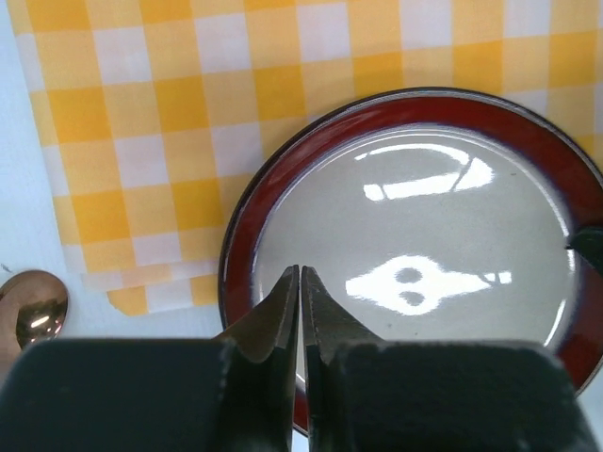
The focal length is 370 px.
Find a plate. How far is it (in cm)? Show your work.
Pixel: (434, 202)
Opposite edges: (247, 190), (566, 247)
Size in the image = √((566 − 247)² + (247 − 190)²) = 324 px
Physical size ≈ 17.0 cm
Distance from the camera = focal length × physical size / size in the image = 370 × 17.0 / 324 = 19.4 cm
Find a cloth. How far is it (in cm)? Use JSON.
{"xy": [164, 99], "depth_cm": 18.1}
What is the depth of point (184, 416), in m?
0.031
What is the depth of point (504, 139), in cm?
17.8
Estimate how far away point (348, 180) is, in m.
0.183
